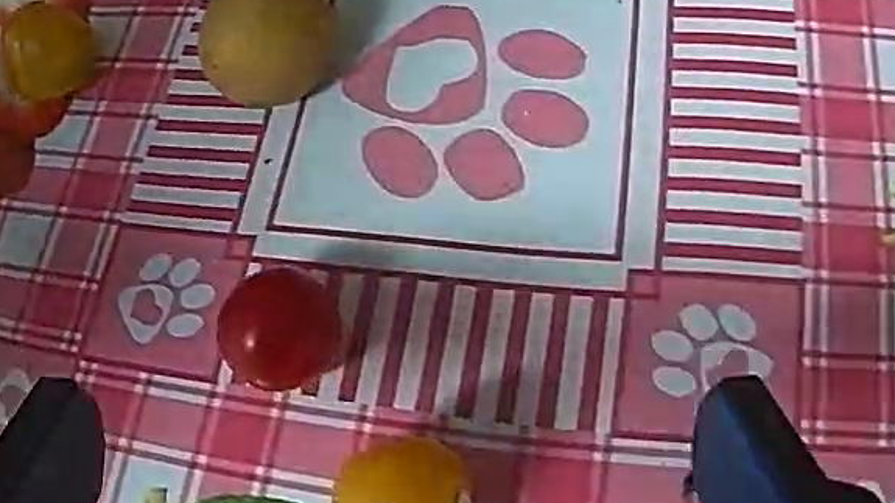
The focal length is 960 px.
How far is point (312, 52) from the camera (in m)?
0.178
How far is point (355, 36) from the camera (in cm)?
19.5
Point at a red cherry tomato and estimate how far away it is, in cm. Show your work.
Position in the image: (284, 329)
Opposite edges: (220, 349), (338, 309)
Size in the image = √((338 - 220)² + (349 - 309)²) = 125 px
Actual size ≈ 2.0 cm
Depth = focal length · actual size / size in the image = 960 · 2.0 / 125 = 15.4 cm
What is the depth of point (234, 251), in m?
0.175
